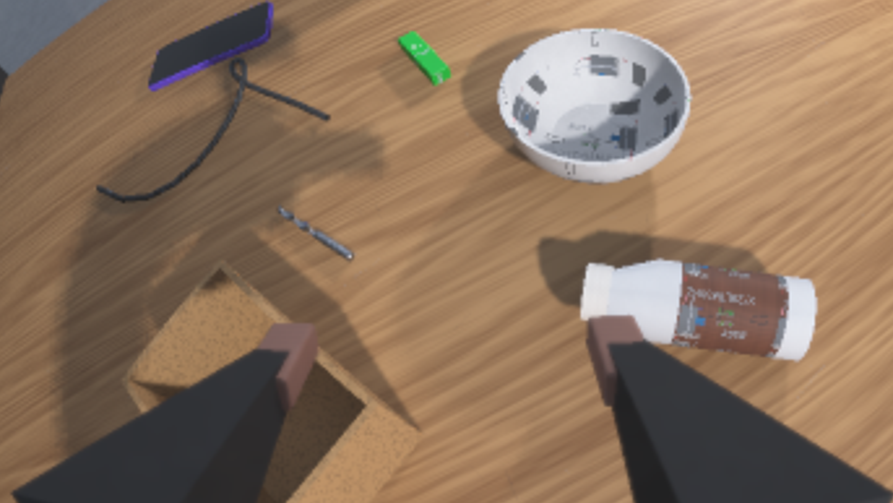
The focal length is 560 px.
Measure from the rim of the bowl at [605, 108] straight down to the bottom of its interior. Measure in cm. 4.4 centimeters
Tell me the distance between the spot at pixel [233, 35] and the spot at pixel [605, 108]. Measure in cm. 37.7 centimeters
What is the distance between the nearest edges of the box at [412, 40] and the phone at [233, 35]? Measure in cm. 15.1 centimeters
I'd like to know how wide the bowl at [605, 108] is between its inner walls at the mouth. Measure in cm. 11.2 centimeters
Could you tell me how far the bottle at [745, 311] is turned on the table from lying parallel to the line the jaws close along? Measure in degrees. 14°
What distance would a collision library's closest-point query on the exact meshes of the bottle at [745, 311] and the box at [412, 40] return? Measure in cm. 20.0 centimeters
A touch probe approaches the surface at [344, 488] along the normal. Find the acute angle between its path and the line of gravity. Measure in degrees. 90°
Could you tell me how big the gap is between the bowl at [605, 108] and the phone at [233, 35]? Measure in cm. 27.8 centimeters
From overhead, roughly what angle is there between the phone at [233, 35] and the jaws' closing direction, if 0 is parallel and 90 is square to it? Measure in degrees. 11°
